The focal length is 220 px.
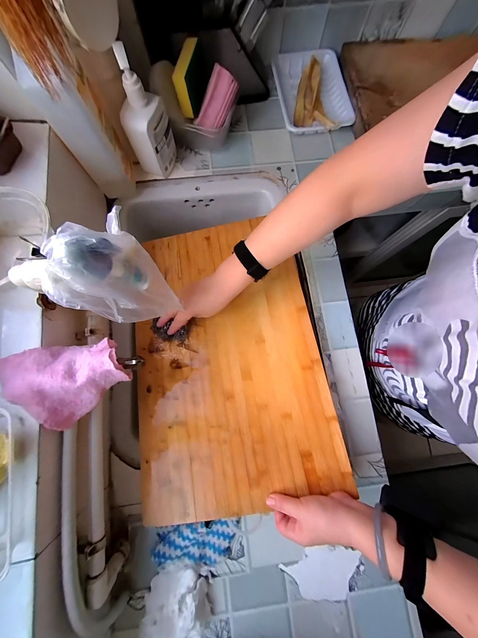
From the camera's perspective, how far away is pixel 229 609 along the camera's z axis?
356 millimetres

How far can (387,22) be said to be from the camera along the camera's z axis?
533 millimetres

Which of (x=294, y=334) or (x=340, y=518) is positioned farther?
(x=294, y=334)

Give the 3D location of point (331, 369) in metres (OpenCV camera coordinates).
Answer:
(0.185, 0.101, 0.435)

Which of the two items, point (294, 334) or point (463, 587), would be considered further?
point (294, 334)

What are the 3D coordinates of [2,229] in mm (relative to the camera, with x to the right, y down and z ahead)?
(-338, -128, 311)

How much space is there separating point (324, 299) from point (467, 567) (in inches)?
15.51

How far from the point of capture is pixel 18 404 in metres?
0.266

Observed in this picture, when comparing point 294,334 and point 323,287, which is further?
point 323,287

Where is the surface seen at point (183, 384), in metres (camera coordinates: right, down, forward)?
(-0.104, 0.123, 0.408)

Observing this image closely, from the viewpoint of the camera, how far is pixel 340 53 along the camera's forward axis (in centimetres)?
56.9

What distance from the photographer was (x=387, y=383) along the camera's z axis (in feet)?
1.387

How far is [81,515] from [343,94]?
3.303ft

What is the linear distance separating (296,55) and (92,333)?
2.727 ft

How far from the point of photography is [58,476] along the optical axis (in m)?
0.342

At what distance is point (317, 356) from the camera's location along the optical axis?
1.300ft

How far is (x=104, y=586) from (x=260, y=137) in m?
0.884

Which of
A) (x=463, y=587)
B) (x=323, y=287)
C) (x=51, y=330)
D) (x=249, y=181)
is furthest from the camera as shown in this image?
(x=249, y=181)

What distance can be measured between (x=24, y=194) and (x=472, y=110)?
18.38 inches

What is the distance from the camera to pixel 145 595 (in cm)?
35.5

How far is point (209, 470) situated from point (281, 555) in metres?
0.203

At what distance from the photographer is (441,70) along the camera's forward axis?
1.774ft

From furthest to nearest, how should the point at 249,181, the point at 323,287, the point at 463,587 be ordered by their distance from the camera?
the point at 249,181, the point at 323,287, the point at 463,587
